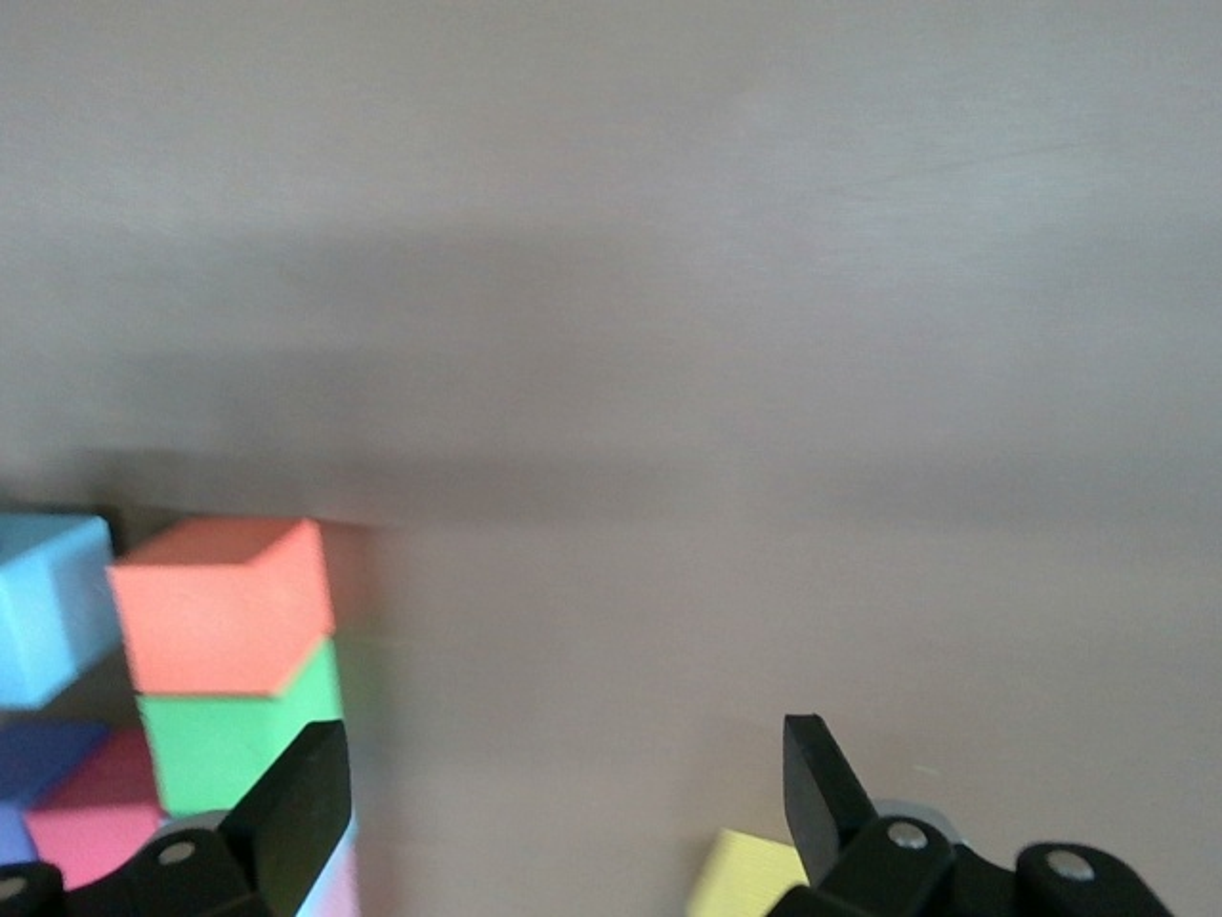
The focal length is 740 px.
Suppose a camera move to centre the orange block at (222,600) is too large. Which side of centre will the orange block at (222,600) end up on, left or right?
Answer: Right
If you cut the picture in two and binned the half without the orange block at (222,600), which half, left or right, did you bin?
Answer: Right
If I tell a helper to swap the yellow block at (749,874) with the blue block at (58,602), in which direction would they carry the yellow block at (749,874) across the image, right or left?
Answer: Left
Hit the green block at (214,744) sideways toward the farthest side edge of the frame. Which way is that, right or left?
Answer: Right
